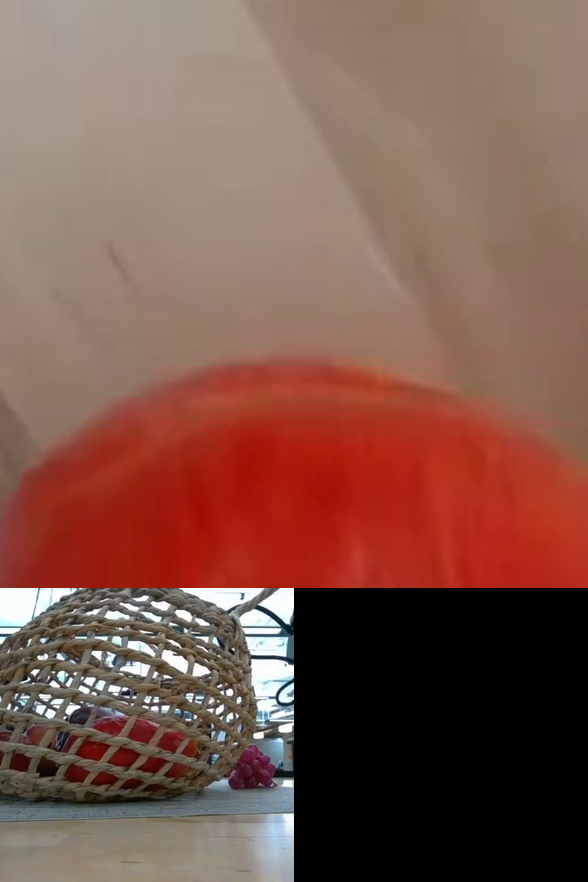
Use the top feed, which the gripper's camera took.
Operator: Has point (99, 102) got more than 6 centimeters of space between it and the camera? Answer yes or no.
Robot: yes
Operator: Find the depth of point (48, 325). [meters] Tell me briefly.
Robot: The z-distance from the camera to point (48, 325) is 0.130 meters.
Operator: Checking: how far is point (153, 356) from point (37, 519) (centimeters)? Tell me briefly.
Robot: The segment joining point (153, 356) and point (37, 519) has a length of 4.5 centimeters.
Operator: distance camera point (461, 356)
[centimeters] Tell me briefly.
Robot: The distance between the lens and point (461, 356) is 12.9 centimeters.
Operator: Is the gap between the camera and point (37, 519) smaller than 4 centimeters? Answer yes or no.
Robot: no
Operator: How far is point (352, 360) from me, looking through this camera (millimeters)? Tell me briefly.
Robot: The camera sees point (352, 360) at a depth of 130 millimeters.
